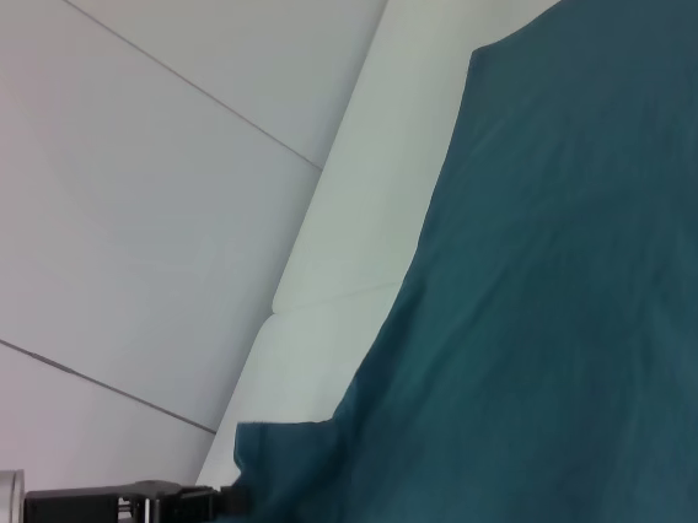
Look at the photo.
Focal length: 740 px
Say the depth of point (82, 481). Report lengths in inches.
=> 31.4 inches
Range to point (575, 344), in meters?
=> 0.466 meters
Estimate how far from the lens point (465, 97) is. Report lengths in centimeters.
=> 74.4 centimeters
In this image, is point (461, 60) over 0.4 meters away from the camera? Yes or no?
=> Yes
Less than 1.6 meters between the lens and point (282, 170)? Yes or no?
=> Yes
